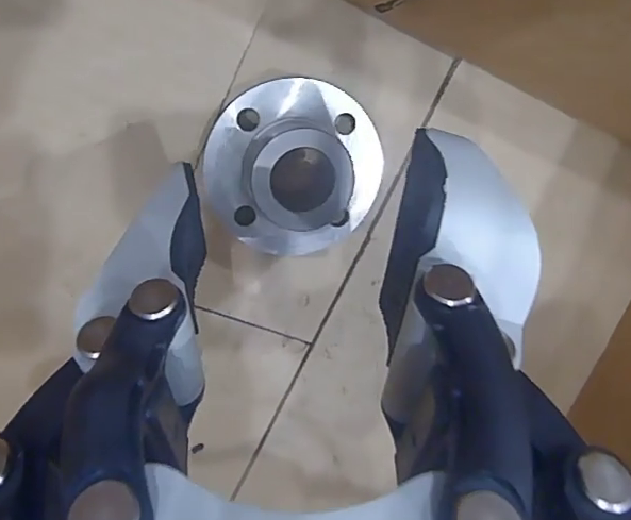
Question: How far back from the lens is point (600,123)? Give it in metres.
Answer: The depth is 0.162 m.

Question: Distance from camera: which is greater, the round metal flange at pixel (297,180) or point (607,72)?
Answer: The round metal flange at pixel (297,180) lies farther out.

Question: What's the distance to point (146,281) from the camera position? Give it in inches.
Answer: The depth is 3.5 in.

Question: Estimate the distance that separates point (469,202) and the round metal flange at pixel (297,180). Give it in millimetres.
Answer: They're about 63 mm apart.

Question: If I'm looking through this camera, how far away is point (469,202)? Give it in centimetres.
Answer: The depth is 9.9 cm.

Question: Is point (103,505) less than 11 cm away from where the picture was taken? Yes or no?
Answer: yes

